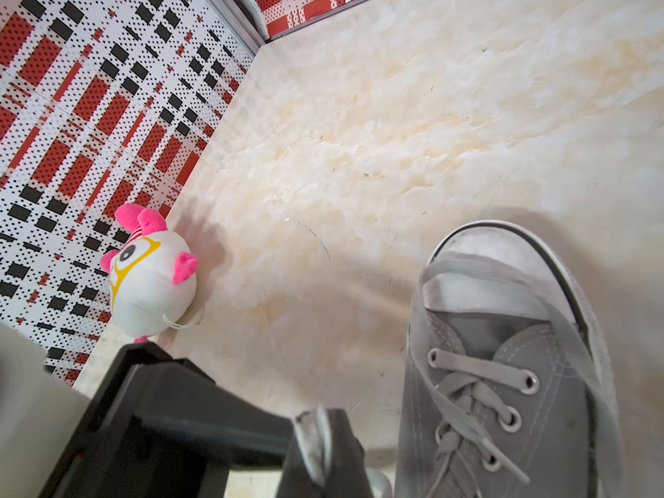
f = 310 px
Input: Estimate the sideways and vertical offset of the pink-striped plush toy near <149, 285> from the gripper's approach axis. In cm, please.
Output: left by 19 and down by 8
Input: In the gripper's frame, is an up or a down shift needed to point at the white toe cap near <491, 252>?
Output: up
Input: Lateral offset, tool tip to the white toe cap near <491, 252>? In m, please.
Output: right by 0.09
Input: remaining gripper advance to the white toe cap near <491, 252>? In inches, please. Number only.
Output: 3
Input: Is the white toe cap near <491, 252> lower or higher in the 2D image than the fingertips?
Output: higher
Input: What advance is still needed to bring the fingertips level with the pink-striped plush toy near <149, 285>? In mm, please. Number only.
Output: 225
